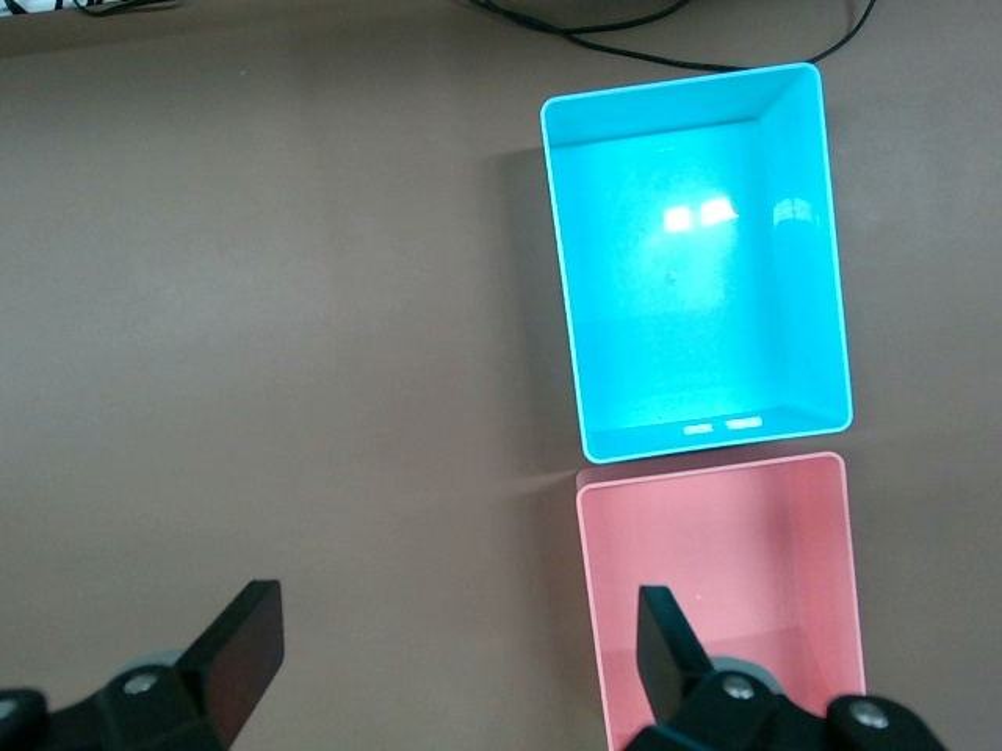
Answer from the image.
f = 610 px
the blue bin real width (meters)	0.256
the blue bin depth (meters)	0.626
